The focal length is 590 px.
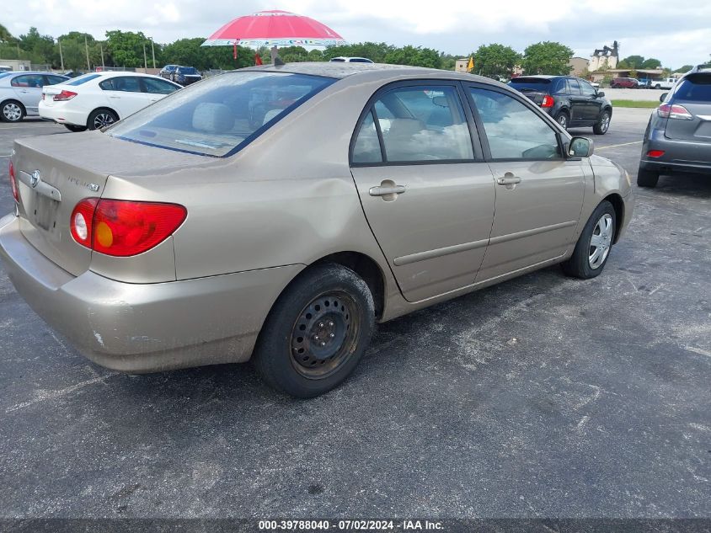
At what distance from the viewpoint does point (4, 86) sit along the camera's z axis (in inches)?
612

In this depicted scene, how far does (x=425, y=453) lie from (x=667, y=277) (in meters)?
3.40

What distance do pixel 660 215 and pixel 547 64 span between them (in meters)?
75.6

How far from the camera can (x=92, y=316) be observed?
222 cm

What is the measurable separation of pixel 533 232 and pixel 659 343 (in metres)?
1.02

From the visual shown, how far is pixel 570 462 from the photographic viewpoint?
250 cm

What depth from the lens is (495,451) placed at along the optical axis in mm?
2559

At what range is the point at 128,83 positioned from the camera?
521 inches

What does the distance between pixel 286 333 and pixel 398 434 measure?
0.67 meters

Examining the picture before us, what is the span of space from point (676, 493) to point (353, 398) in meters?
1.43

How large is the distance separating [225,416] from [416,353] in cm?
120

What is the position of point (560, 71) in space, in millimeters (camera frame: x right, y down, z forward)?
(25831, -24612, 74833)

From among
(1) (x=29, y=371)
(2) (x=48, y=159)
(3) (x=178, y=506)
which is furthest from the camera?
(1) (x=29, y=371)

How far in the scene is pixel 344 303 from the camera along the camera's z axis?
2.91 meters

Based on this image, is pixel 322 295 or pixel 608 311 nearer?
pixel 322 295

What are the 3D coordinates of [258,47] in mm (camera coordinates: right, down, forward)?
(-2093, -4710, 12772)

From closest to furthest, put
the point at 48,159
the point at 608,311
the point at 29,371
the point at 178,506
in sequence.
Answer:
the point at 178,506, the point at 48,159, the point at 29,371, the point at 608,311

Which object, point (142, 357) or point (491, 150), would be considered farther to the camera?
point (491, 150)

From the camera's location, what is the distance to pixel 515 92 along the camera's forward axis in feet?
12.6

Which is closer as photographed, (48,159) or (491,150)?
(48,159)

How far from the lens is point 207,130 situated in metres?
2.95

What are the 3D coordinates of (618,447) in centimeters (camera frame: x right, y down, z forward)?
(116, 80, 262)

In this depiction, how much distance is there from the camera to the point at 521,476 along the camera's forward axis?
2.41 m
